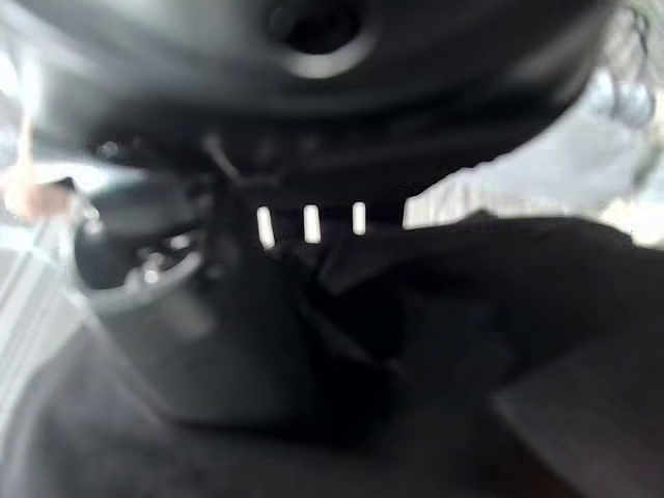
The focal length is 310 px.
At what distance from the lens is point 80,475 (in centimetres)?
6.2

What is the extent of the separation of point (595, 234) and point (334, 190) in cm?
7.5

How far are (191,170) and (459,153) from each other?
5.5cm

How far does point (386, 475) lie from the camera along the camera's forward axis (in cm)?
6.0

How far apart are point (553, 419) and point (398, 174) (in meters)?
0.058

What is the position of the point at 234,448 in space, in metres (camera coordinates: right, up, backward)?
(-0.019, -0.037, -0.062)

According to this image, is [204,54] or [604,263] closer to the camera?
[204,54]

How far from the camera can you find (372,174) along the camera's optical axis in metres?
0.069

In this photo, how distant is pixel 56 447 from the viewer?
66mm

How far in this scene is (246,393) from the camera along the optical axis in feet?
0.204

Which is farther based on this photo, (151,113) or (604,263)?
(604,263)

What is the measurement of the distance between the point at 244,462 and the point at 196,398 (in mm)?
15

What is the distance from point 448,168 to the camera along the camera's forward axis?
0.231ft

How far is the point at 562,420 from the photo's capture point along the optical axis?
60 mm

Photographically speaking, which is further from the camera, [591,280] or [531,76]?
[591,280]

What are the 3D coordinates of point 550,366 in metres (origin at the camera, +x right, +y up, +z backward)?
(0.047, -0.023, -0.067)

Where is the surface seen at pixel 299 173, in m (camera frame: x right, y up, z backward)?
(-0.007, 0.019, -0.067)

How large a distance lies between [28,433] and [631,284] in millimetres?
144

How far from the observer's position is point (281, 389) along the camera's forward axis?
6.4cm

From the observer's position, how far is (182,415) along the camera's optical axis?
0.207 ft
